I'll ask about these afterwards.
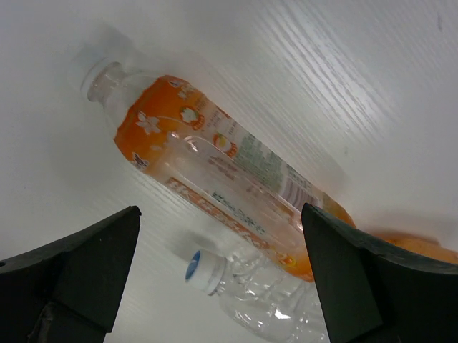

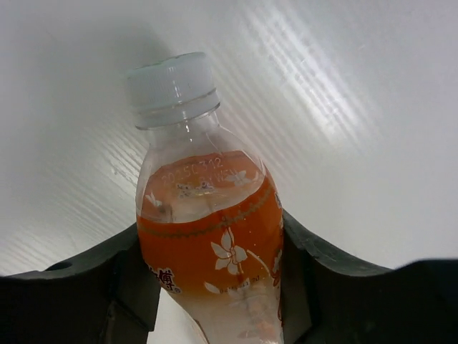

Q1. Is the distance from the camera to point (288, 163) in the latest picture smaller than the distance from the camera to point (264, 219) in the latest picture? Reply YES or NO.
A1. NO

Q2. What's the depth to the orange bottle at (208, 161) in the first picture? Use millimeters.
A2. Approx. 171 mm

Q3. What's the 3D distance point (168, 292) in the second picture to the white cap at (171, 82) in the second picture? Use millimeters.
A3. Approx. 77 mm

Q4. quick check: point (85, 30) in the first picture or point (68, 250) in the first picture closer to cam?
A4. Point (68, 250) in the first picture

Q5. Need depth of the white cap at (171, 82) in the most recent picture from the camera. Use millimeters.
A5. Approx. 107 mm

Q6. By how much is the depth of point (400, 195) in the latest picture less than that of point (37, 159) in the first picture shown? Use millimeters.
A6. 37 mm

